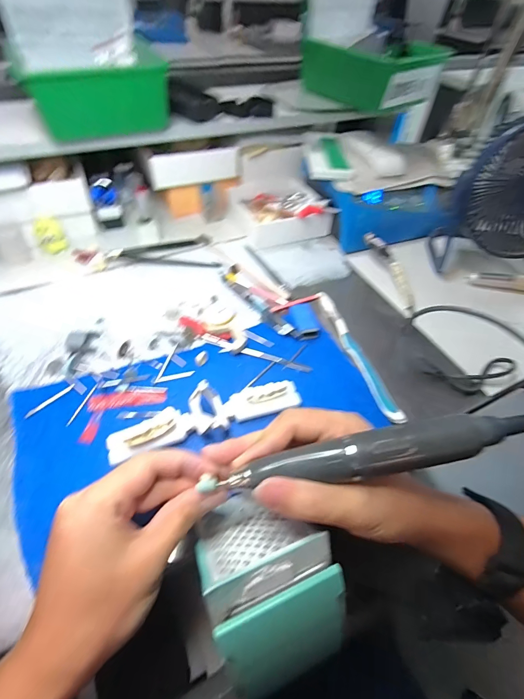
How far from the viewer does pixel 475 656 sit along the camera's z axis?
2.589 ft

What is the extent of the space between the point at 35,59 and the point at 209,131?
22.3 centimetres

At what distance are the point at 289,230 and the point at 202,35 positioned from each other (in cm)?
172.8

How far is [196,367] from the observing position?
1.164 feet

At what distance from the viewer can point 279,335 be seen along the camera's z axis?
15.28 inches

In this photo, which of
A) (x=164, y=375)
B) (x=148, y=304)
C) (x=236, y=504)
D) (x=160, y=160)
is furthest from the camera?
(x=160, y=160)

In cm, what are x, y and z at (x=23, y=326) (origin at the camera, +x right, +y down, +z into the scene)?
(-26.9, -2.5, 38.4)

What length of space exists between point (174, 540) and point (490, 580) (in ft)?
0.695

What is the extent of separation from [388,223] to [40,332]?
1.588ft

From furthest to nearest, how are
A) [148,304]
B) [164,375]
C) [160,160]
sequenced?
[160,160] > [148,304] > [164,375]

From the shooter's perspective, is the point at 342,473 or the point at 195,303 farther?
the point at 195,303

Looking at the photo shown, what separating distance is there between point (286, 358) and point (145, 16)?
6.120 ft

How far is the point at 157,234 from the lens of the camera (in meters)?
0.496

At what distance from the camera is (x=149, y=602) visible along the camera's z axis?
0.193 meters

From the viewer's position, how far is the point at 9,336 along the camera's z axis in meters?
0.371

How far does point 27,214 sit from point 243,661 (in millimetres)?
530

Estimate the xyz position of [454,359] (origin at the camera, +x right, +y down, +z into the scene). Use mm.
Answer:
(219, 11, 387)

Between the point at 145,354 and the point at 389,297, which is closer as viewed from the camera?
the point at 145,354

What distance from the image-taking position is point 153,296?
0.426 metres

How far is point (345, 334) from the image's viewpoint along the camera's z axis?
38.5 centimetres

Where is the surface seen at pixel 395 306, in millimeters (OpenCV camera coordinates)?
(171, -55, 436)

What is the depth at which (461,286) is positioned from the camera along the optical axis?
0.473 metres

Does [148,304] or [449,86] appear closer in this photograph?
[148,304]
